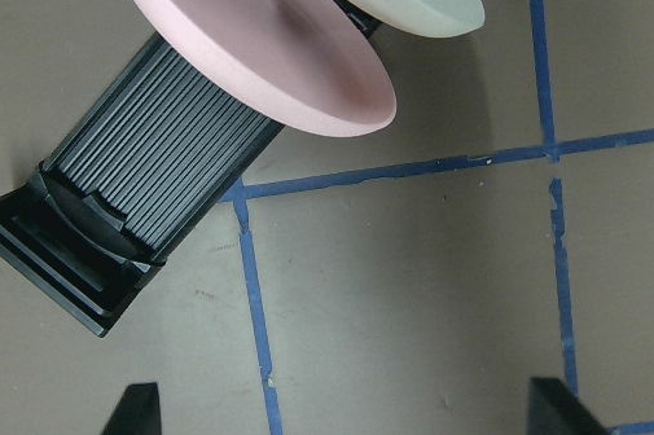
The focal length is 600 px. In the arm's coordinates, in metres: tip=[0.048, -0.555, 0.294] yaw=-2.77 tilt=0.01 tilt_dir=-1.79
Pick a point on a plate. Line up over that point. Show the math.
Plate: at (229, 1)
Going straight down, the gripper lands at: (309, 214)
Offset right in the picture ≈ -0.047 m
Offset up in the picture ≈ 0.145 m
Picture right, in the arm's axes = (cos(yaw), sin(yaw)) = (cos(-2.77), sin(-2.77)) = (-0.932, -0.363)
Picture up, in the arm's axes = (-sin(yaw), cos(yaw)) = (0.363, -0.932)
Move = offset right × picture right + offset up × picture up = -0.047 × (-0.932, -0.363) + 0.145 × (0.363, -0.932) = (0.096, -0.118) m
Target = tip + move = (0.048, -0.555) + (0.096, -0.118) = (0.144, -0.673) m
Length of the move = √(0.096² + (-0.118)²) = 0.152 m
Lined up before moving (within 0.02 m)? 0.152 ≥ 0.02, so no
